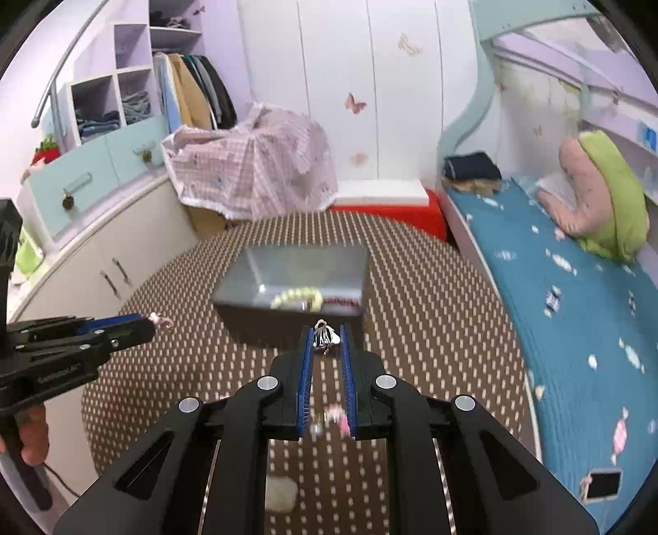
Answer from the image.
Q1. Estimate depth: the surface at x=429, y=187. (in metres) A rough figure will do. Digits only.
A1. 1.48

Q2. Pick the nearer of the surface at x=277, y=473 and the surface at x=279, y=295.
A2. surface at x=277, y=473

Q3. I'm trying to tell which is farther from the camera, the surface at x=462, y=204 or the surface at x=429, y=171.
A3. surface at x=429, y=171

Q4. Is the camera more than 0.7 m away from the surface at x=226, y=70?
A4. Yes.

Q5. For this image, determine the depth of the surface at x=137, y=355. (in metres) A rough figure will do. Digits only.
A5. 0.26

